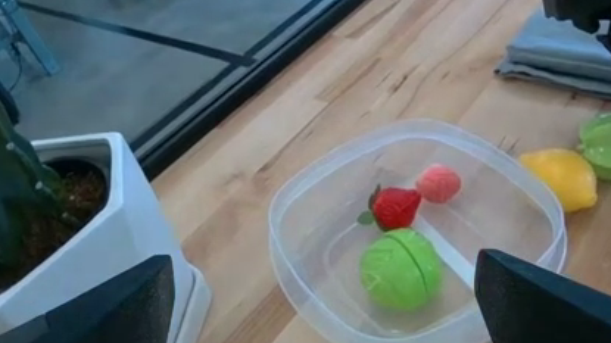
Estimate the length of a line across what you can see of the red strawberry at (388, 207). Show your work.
True size: about 3.1 cm
Endpoints: (371, 205), (415, 211)
Size in pixels = sqrt((415 - 371)^2 + (211 - 205)^2) = 44 px
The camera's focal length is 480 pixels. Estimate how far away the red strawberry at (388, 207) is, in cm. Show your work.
Depth = focal length * true size / size in pixels = 480 * 3.1 / 44 = 33.8 cm
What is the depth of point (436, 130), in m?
0.373
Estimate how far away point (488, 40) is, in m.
0.511
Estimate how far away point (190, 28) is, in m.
3.032
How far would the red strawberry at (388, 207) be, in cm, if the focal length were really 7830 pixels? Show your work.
Depth = focal length * true size / size in pixels = 7830 * 3.1 / 44 = 551.7 cm
